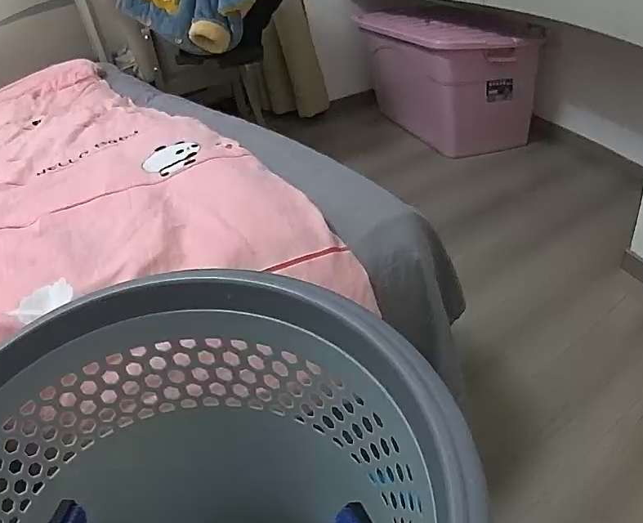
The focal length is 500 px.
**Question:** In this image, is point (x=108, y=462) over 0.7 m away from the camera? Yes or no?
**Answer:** No

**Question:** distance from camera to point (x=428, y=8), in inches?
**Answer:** Estimated at 77.3 in.

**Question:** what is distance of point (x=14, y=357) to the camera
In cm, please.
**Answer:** Point (x=14, y=357) sits about 22.4 cm away.

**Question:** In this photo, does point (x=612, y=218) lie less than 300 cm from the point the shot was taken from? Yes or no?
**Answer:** Yes

